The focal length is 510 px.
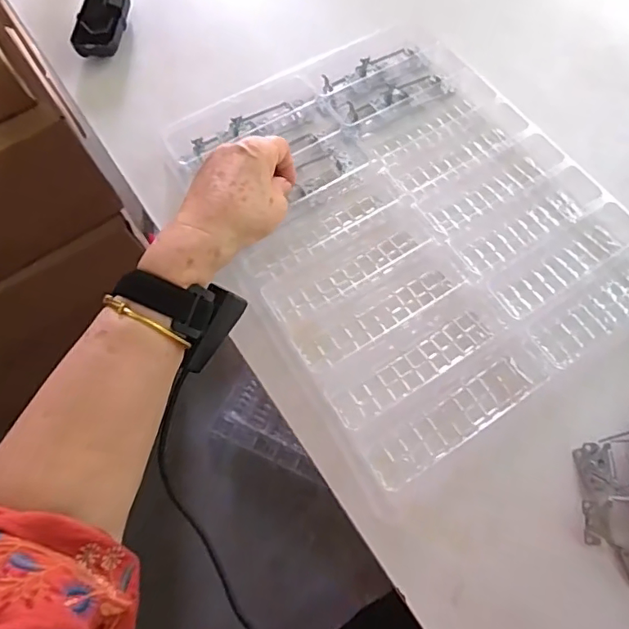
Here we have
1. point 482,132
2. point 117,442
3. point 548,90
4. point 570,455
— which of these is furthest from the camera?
point 548,90

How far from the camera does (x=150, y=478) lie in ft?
3.569

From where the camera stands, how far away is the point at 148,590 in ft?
3.409

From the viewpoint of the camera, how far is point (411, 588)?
0.382 metres

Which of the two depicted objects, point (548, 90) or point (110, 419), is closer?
point (110, 419)

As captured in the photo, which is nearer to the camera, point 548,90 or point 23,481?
point 23,481

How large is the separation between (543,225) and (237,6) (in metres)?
0.504

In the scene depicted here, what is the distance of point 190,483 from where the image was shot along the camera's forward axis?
44.18 inches

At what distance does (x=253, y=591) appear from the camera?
1.063 meters

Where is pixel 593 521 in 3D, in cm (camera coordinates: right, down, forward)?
(20.9, 15.2, 37.9)

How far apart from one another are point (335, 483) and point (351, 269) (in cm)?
18.5

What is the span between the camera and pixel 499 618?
37.0cm

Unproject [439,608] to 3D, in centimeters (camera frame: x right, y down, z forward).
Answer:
(9.1, 20.4, 37.6)

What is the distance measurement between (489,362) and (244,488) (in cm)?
78.7

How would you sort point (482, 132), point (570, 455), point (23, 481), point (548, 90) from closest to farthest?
1. point (23, 481)
2. point (570, 455)
3. point (482, 132)
4. point (548, 90)

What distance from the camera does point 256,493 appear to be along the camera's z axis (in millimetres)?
1095

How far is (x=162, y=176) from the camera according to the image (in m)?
0.548

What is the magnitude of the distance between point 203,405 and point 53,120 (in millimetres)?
630

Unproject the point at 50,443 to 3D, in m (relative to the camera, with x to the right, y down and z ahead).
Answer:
(-0.157, 0.075, 0.337)

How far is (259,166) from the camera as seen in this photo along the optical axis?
388 mm

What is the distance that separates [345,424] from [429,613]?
0.141 m

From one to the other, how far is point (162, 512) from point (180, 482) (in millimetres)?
72
